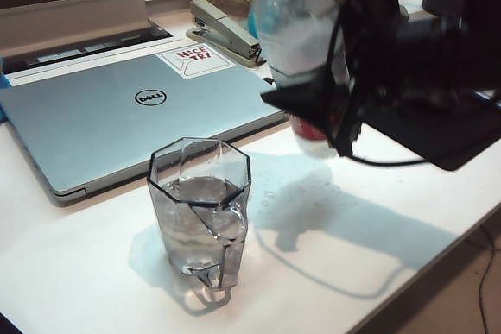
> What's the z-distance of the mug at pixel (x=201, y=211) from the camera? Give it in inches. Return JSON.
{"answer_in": 10.6}
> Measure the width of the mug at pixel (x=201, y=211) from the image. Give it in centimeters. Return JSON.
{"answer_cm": 7.1}
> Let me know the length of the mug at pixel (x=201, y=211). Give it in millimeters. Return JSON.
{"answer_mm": 126}
